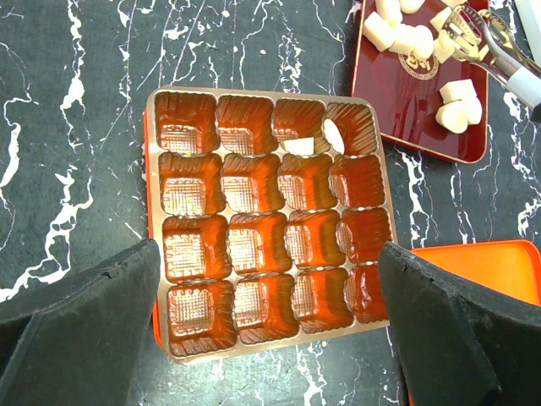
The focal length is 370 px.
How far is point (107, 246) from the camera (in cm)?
27.5
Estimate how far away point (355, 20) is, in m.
0.39
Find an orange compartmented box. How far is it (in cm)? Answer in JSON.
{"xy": [271, 224], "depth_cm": 28.9}
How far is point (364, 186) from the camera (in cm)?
30.9
